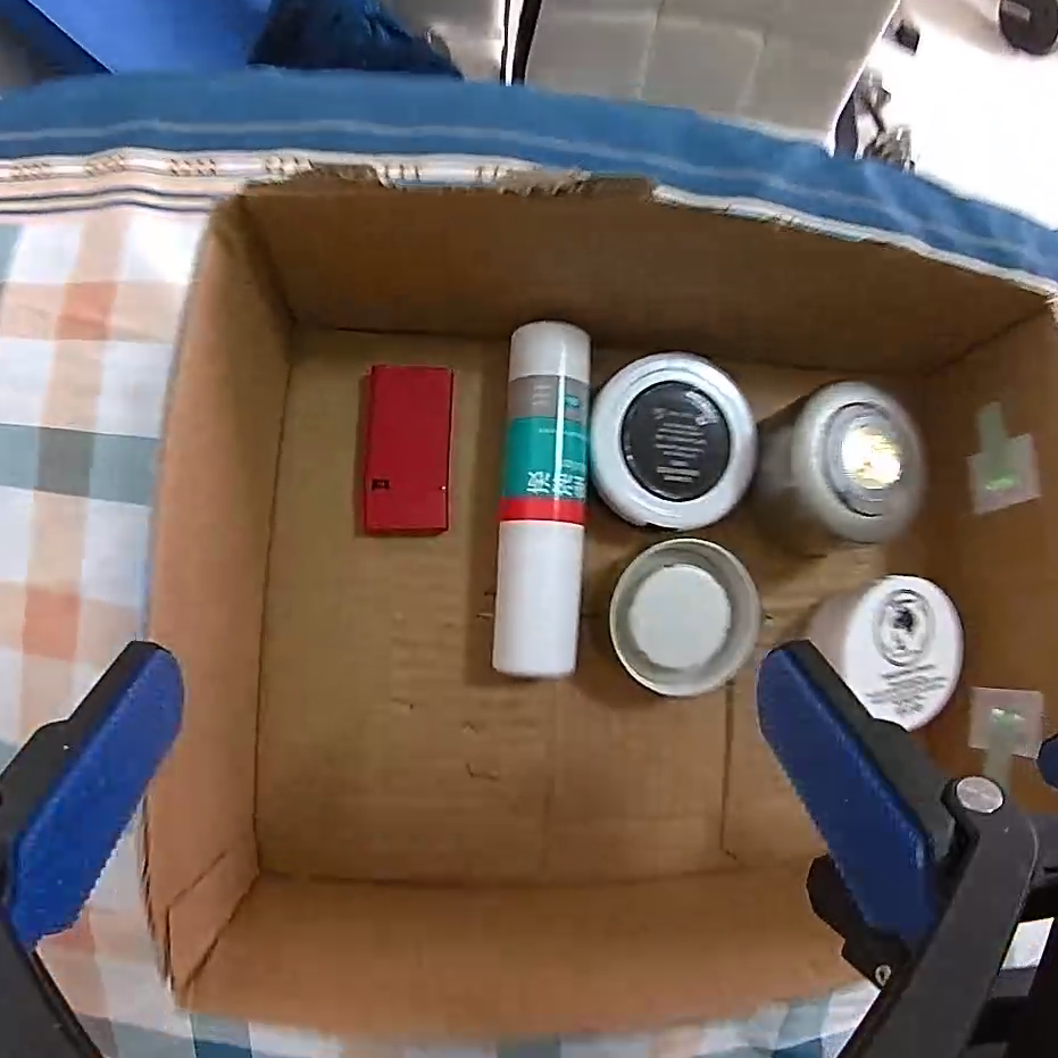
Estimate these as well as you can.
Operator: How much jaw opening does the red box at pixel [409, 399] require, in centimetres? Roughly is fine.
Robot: 4 cm
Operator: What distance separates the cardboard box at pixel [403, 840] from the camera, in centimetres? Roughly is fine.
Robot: 26 cm
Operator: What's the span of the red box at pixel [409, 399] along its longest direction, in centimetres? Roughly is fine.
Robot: 7 cm
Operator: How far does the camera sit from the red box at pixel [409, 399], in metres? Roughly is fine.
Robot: 0.30 m
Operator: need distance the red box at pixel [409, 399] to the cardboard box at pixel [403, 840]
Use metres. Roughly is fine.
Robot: 0.19 m
